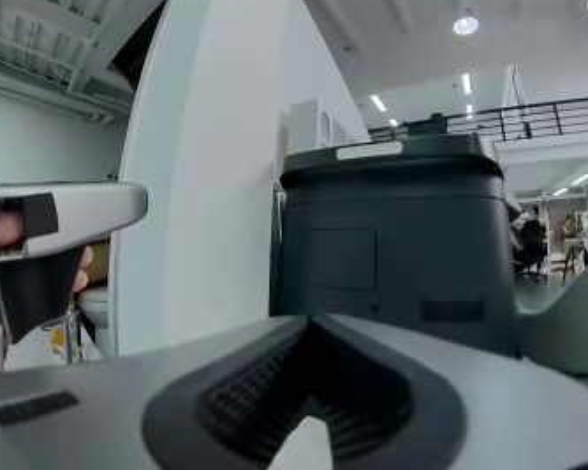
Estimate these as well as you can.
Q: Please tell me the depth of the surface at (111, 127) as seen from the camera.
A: About 325.9 centimeters
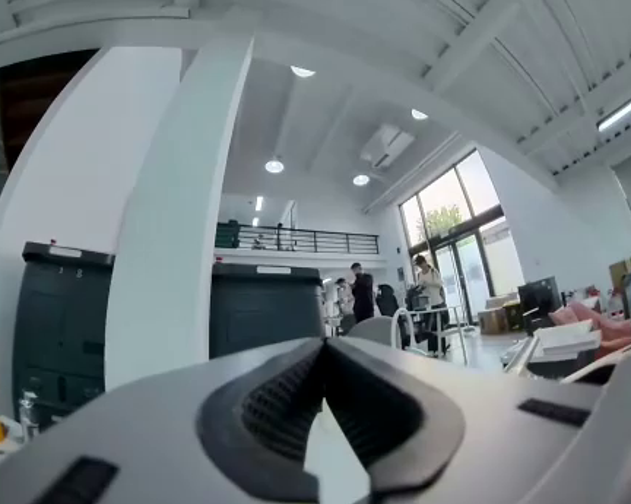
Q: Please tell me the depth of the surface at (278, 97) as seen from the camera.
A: About 417.7 centimeters
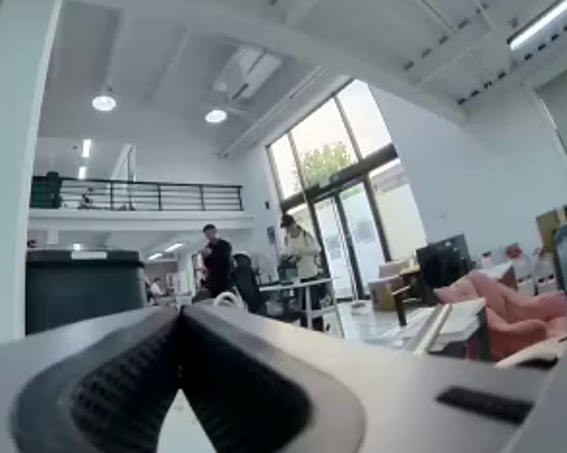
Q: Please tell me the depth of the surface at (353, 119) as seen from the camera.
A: About 581.2 centimeters
